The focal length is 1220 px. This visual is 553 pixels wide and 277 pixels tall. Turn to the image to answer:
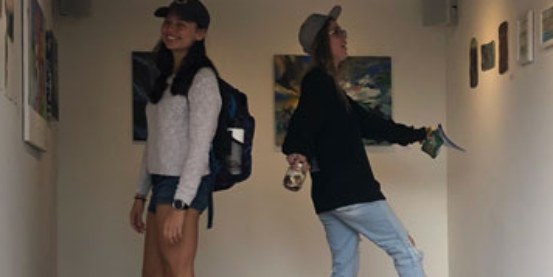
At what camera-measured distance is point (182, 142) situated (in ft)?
17.1

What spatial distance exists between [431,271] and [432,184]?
60 centimetres

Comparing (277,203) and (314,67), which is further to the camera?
(277,203)

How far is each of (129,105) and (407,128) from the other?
2173 mm

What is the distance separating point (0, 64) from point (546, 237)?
3.15 metres

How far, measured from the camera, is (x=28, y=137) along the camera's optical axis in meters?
5.44

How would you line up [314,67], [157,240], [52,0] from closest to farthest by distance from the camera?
[157,240] < [314,67] < [52,0]

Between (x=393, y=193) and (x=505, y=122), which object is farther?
(x=393, y=193)

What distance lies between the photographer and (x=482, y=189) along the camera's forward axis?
7.57m

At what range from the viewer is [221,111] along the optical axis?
5.29 m

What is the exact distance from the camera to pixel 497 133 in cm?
719

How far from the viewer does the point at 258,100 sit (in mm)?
8368

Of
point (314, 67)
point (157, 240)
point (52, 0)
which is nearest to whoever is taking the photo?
point (157, 240)

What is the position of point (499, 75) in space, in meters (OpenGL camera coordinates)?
(1.32, 0.37, -7.16)

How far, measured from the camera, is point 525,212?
6.64m

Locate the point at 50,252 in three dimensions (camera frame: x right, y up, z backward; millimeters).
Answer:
(-1352, -683, -7459)

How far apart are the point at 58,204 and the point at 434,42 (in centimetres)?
281

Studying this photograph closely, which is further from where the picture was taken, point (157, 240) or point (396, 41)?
point (396, 41)

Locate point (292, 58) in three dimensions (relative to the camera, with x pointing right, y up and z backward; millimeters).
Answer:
(112, 549, -8373)

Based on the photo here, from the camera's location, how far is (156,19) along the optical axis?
27.2 ft

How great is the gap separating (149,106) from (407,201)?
134 inches

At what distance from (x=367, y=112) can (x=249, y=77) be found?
1.64 metres

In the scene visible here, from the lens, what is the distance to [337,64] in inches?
255
